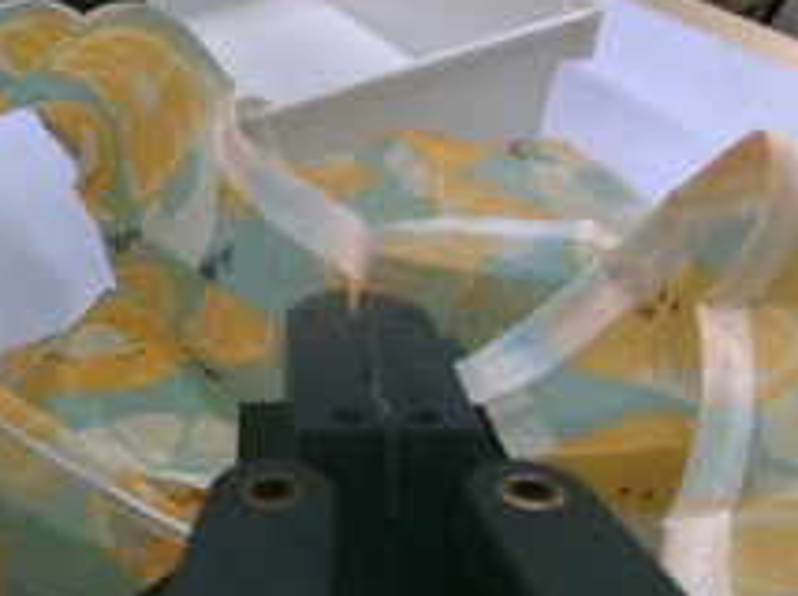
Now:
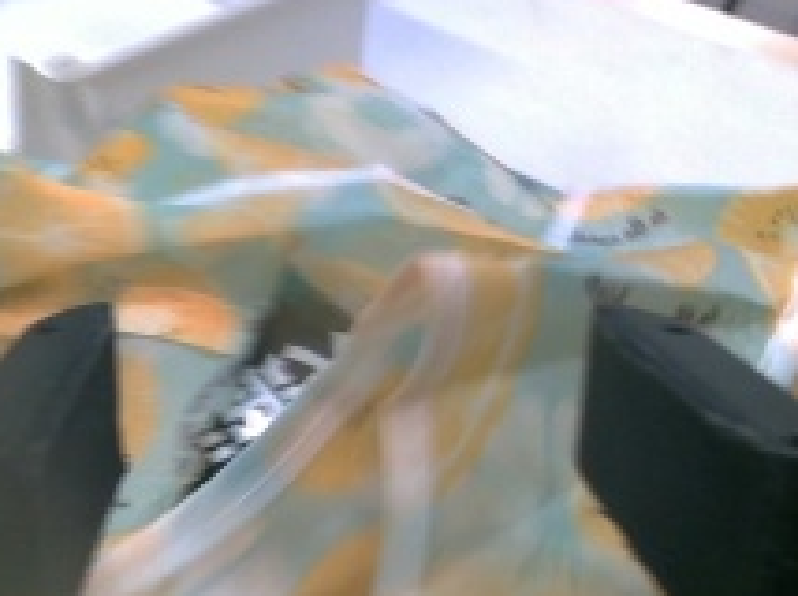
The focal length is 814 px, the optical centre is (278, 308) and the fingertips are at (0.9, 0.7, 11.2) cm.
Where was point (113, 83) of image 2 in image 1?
[297, 127]
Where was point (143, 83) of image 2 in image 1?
[326, 129]
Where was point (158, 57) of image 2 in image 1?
[345, 103]
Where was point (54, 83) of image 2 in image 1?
[241, 119]
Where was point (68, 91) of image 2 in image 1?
[253, 126]
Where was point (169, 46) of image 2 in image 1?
[360, 94]
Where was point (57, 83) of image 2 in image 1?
[244, 119]
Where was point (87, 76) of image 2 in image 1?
[274, 116]
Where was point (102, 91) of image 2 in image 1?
[286, 133]
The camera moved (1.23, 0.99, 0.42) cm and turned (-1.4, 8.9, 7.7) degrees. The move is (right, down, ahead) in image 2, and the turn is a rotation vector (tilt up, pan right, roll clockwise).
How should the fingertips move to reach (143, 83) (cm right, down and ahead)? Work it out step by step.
In image 1: (326, 129)
Lens distortion: small
With the camera's turn undone = (326, 129) rotated by (1.4, -8.9, -7.7) degrees = (173, 111)
Disparity in x = 173 - 143 = 30 px
Pixels from centre = 173 - 278 = -105 px
Depth = (focal length * move right - pixels from centre * move ahead) / disparity = (814 * 1.23 - (-105) * 0.42) / 30 = (1001.22 - (-44.1)) / 30 = 1045.32 / 30 = 34.8 cm
Right of the camera = (x - centre x) * depth / focal length = (143 - 278) * 34.8 / 814 = -5.8 cm
Down from the camera = (y - centre y) * depth / focal length = (83 - 308) * 34.8 / 814 = -9.6 cm
From the fingertips = (right, down, depth) - fingertips = (-5.8, -9.6, 34.8) - (0.9, 0.7, 11.2) = (-6.7, -10.3, 23.6) cm
Between the fingers? no
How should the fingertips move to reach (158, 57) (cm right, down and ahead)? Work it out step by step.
In image 1: (345, 103)
Lens distortion: small
With the camera's turn undone = (345, 103) rotated by (1.4, -8.9, -7.7) degrees = (189, 83)
Disparity in x = 189 - 158 = 31 px
Pixels from centre = 189 - 278 = -89 px
Depth = (focal length * move right - pixels from centre * move ahead) / disparity = (814 * 1.23 - (-89) * 0.42) / 31 = (1001.22 - (-37.38)) / 31 = 1038.6 / 31 = 33.5 cm
Right of the camera = (x - centre x) * depth / focal length = (158 - 278) * 33.5 / 814 = -4.9 cm
Down from the camera = (y - centre y) * depth / focal length = (57 - 308) * 33.5 / 814 = -10.3 cm
From the fingertips = (right, down, depth) - fingertips = (-4.9, -10.3, 33.5) - (0.9, 0.7, 11.2) = (-5.8, -11.0, 22.3) cm
Between the fingers? no
